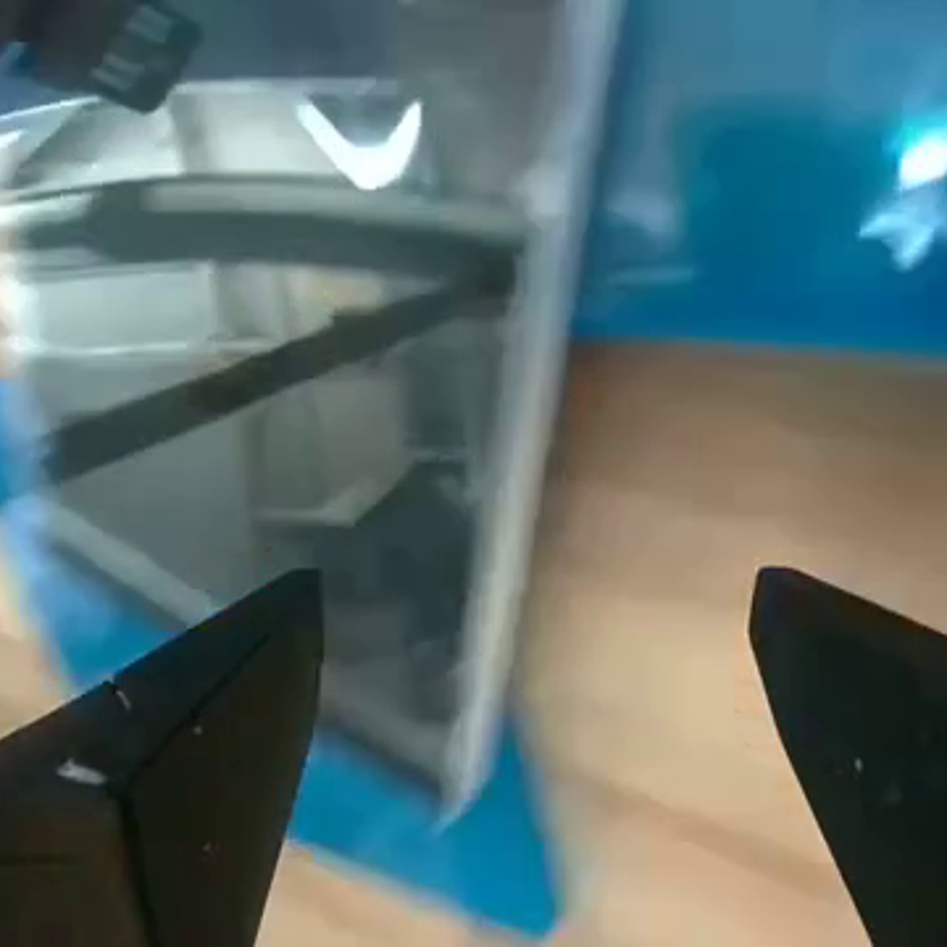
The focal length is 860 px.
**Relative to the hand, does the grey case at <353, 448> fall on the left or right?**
left

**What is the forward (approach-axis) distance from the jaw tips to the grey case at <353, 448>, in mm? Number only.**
68

